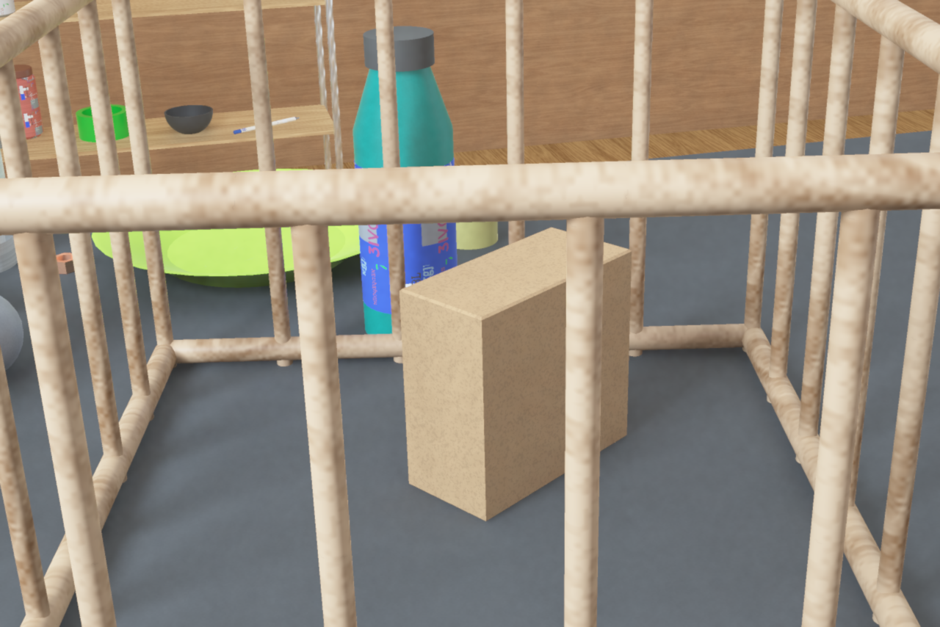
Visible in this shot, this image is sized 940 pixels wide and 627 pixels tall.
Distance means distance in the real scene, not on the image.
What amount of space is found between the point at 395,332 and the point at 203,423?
9.3 centimetres

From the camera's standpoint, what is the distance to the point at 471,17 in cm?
392.4

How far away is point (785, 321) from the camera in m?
0.51

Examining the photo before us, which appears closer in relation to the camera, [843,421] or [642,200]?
[642,200]

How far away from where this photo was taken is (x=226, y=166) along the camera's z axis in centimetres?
393.0

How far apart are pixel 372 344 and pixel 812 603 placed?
0.32 metres

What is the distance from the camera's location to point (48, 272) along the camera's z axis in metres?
0.24

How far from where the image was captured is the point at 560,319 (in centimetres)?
45.3

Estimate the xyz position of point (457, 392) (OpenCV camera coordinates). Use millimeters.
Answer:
(-4, 27, 441)

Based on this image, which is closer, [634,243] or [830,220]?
[830,220]

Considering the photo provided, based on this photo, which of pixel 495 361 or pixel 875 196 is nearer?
pixel 875 196

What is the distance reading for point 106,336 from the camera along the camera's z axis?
1.983 ft

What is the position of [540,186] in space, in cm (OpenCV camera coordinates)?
(1.3, -2.3, 23.5)

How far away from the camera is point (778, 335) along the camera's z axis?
1.692 feet

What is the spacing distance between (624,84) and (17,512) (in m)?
3.88

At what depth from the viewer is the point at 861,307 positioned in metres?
0.25

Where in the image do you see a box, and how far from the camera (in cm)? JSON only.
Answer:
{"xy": [503, 371], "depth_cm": 43.7}

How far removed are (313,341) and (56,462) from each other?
0.06 metres
